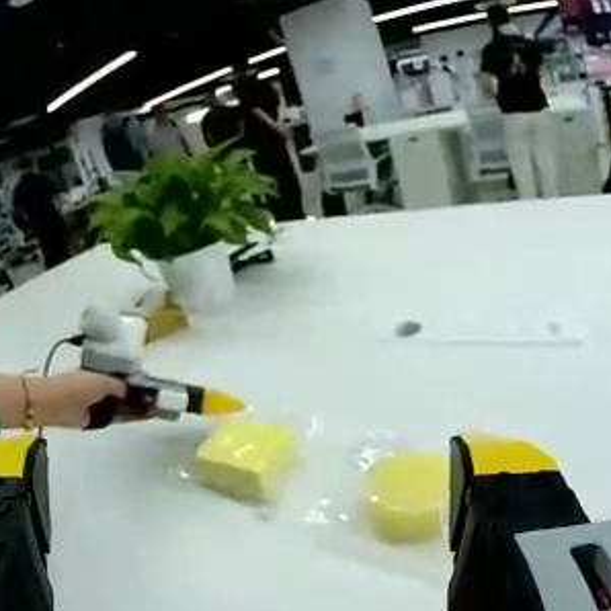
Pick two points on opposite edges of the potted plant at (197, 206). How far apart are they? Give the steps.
Actual size ≈ 27.9 cm
Endpoints: (155, 261), (240, 150)
Size in pixels = √((240 − 155)² + (261 − 150)²) = 140 px
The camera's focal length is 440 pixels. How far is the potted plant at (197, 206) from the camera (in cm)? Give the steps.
Distance from the camera = focal length × actual size / size in pixels = 440 × 27.9 / 140 = 87.7 cm
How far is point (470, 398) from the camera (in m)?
0.41
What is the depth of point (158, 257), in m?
0.84
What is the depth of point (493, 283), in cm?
61.2
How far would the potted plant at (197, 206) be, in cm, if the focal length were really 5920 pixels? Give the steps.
Distance from the camera = focal length × actual size / size in pixels = 5920 × 27.9 / 140 = 1179.8 cm
